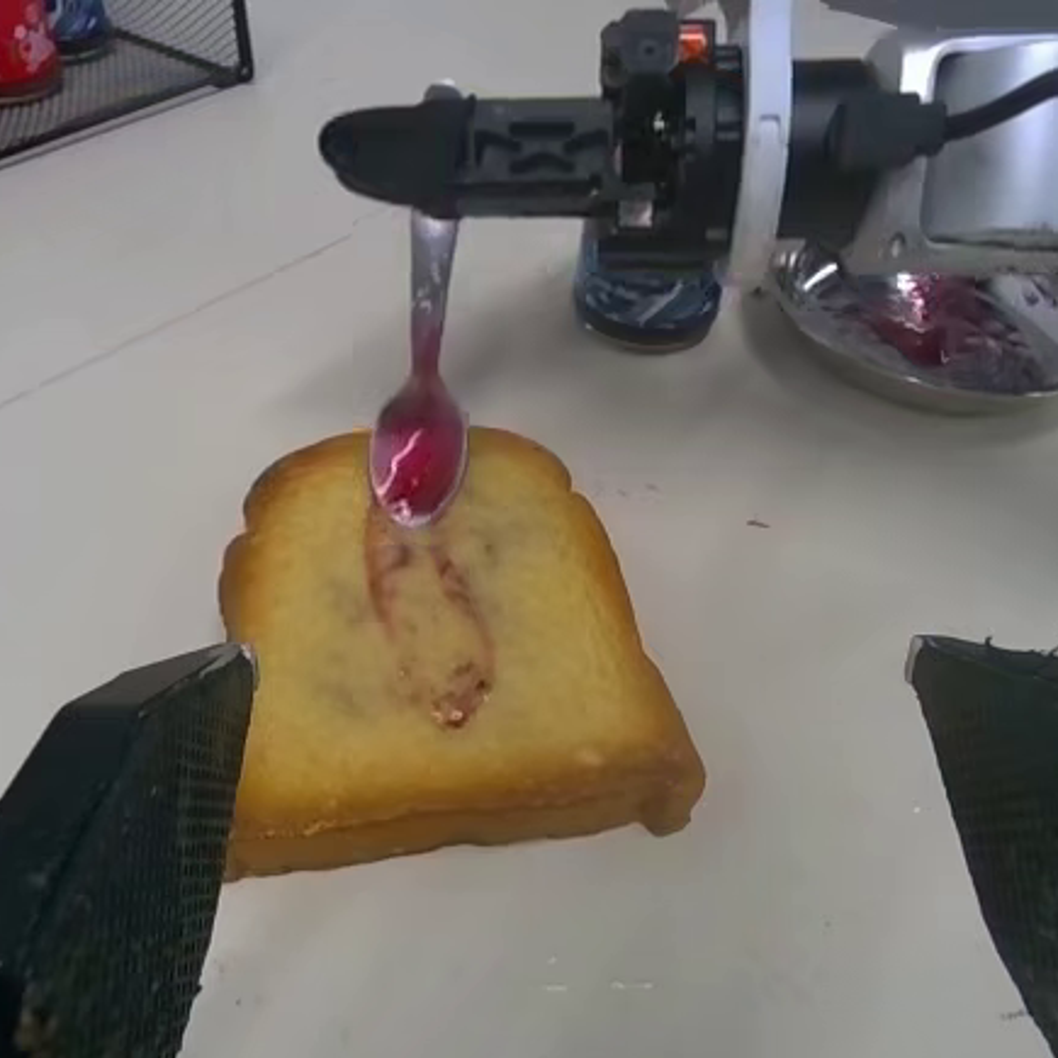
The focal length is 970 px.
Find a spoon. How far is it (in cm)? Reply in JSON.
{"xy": [421, 404], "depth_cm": 26.4}
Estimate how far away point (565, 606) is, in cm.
24.1
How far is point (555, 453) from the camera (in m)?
0.32
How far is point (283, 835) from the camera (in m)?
0.20
